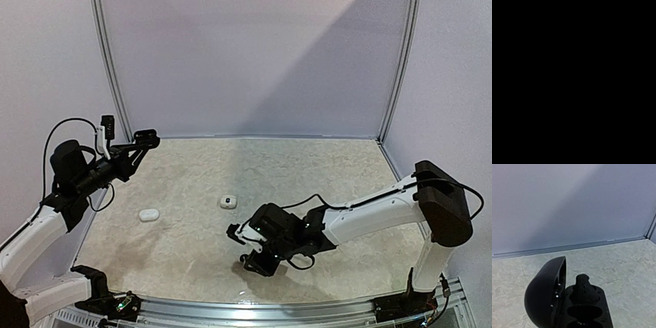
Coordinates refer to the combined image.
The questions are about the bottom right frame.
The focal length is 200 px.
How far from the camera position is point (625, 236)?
0.943 metres

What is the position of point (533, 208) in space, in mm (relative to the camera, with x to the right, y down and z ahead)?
(-122, -111, 592)

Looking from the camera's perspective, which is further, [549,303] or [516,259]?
[516,259]

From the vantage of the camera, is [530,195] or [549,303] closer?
[549,303]

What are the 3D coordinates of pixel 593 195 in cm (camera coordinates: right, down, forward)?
(6.6, -17.7, 69.1)

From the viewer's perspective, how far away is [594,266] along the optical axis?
2.196 ft

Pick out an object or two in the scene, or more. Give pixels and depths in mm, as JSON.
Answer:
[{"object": "open black charging case", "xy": [584, 325], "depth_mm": 83}, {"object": "black earbud", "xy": [584, 289], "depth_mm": 104}]

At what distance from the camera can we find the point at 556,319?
0.085 metres

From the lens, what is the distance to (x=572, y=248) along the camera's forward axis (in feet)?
2.421

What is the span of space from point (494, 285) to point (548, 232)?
0.268m

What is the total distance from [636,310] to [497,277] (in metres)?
0.389

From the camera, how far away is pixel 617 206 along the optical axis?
0.789 metres

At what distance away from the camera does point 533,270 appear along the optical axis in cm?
57.5

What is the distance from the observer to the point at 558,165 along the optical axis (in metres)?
0.554

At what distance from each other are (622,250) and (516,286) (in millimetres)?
467

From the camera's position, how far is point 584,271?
0.633m

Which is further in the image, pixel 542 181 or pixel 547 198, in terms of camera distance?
pixel 547 198

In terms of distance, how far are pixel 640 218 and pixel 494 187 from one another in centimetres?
69.5
